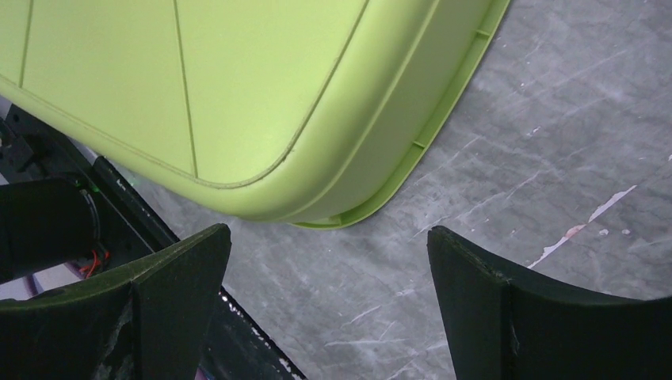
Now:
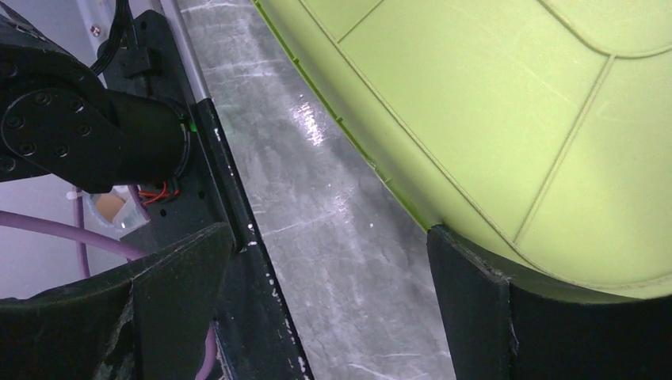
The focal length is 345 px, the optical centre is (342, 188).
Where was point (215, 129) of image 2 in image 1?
[118, 180]
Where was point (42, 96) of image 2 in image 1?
moved
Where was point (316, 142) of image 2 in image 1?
hidden
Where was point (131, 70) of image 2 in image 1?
[19, 163]
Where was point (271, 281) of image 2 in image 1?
[225, 298]
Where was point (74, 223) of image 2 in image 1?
hidden
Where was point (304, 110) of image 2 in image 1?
hidden
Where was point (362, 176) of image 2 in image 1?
hidden
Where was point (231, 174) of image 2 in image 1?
[148, 215]
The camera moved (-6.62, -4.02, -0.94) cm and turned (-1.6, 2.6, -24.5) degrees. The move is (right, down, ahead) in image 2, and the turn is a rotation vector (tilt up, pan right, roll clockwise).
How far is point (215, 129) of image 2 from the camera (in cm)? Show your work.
Same point in image 1: (118, 180)
Lens distortion: small
Corrected for the turn = (118, 180) rotated by (1.6, -2.6, 24.5) degrees = (121, 71)
Parallax in x = 121 − 215 = -94 px
Pixels from centre = 121 − 342 = -221 px
Depth = (focal length × move right − pixels from centre × move ahead) ÷ parallax = (345 × (-6.62) − (-221) × (-0.94)) ÷ (-94) = (-2283.9 − 207.74) ÷ (-94) = -2491.64 ÷ (-94) = 26.5 cm
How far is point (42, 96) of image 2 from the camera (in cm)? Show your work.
Same point in image 1: it moved, so can't triangulate
Depth by eye ≈ 14.7 cm
